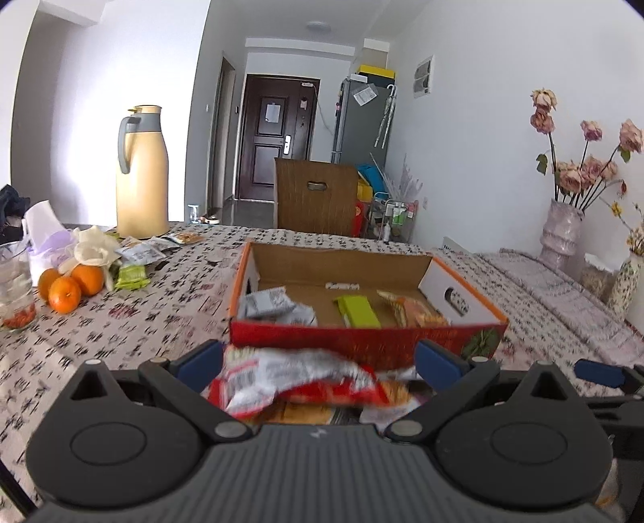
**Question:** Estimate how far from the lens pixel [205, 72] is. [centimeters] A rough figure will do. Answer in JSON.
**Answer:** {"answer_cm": 242}

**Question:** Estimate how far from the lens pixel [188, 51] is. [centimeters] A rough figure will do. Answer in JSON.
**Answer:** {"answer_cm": 208}

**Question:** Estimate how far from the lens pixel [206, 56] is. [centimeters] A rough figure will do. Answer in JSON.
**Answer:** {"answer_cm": 233}

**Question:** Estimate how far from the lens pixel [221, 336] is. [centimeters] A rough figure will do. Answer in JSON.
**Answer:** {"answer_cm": 35}

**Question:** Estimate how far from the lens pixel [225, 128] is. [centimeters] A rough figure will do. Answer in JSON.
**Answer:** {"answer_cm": 370}

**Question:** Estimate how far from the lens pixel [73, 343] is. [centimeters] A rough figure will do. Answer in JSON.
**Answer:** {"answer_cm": 27}

